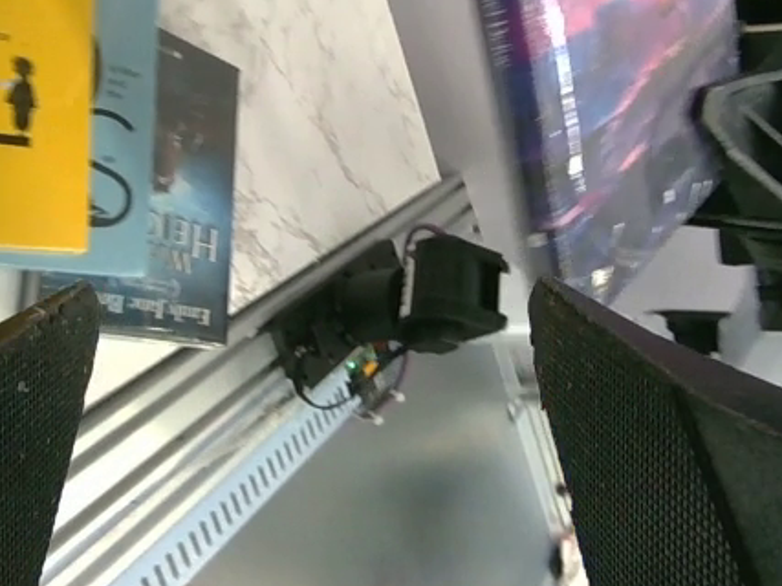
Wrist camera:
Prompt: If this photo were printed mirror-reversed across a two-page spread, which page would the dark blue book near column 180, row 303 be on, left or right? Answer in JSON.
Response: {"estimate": "right"}

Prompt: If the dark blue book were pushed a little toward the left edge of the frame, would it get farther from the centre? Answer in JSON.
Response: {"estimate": "yes"}

